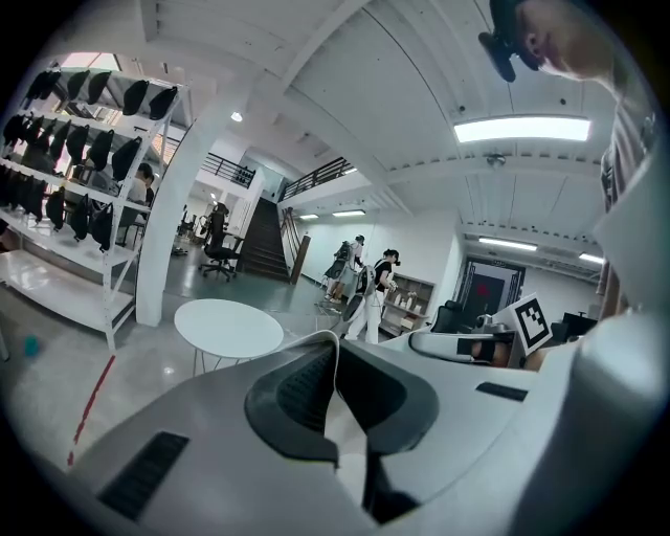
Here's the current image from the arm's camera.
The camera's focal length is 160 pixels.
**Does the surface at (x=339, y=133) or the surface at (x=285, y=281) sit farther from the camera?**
the surface at (x=285, y=281)

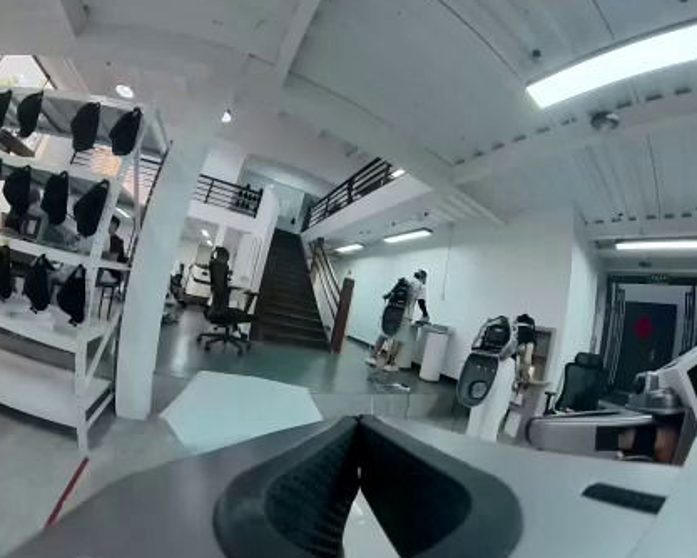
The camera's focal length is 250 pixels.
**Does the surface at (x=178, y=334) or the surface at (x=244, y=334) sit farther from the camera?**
the surface at (x=244, y=334)

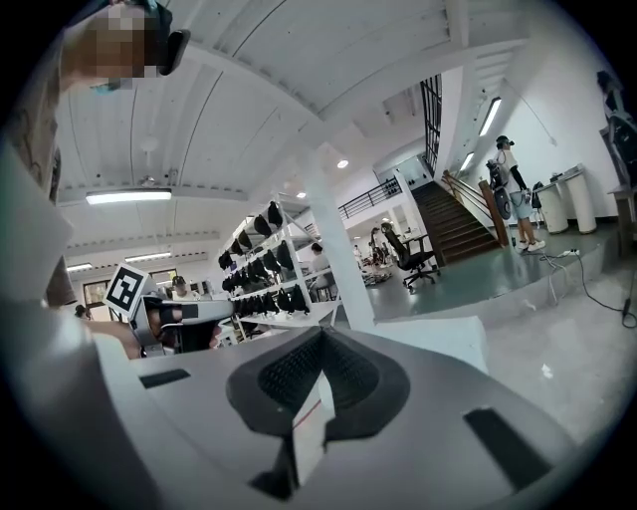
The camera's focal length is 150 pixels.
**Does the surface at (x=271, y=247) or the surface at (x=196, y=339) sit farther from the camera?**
the surface at (x=271, y=247)

